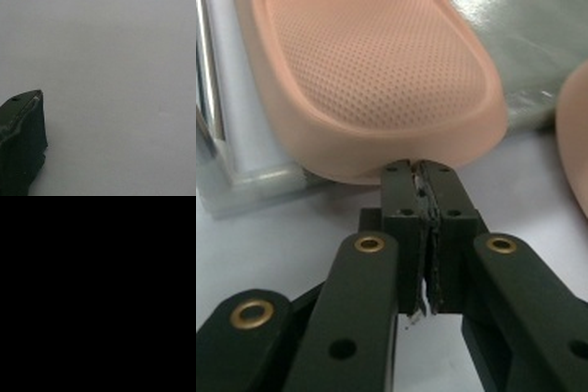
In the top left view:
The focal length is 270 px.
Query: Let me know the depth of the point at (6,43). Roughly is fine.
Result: about 13 cm
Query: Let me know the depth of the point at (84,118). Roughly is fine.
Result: about 11 cm
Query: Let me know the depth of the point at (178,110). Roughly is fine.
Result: about 11 cm
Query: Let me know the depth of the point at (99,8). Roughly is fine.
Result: about 14 cm
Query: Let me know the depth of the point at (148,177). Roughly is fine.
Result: about 10 cm
